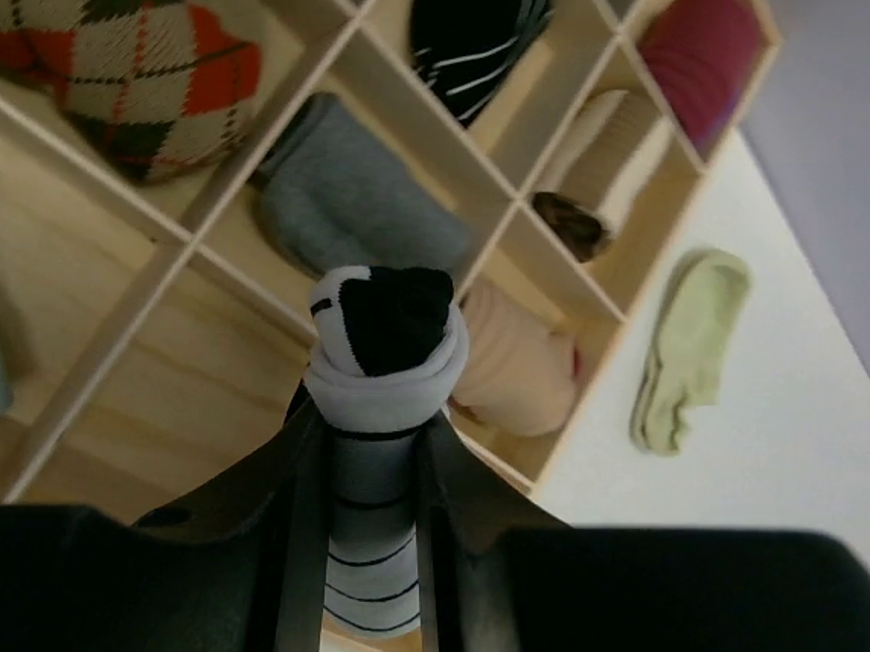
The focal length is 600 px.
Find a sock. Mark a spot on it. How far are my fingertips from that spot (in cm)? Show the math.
Where the fingertips would meet: pixel (377, 408), depth ≈ 14.9 cm
Sock: pixel (340, 204), depth ≈ 24.8 cm
Forward = object depth - fingertip depth = 24.8 - 14.9 = 9.9 cm
Right of the fingertips ≈ -1.9 cm
Down from the fingertips ≈ -7.3 cm
Distance = √(forward² + right² + down²) = √(9.9² + (-1.9)² + (-7.3)²) = 12.4 cm
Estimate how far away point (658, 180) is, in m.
0.376
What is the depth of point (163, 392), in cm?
25.8
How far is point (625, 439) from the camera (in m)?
0.439
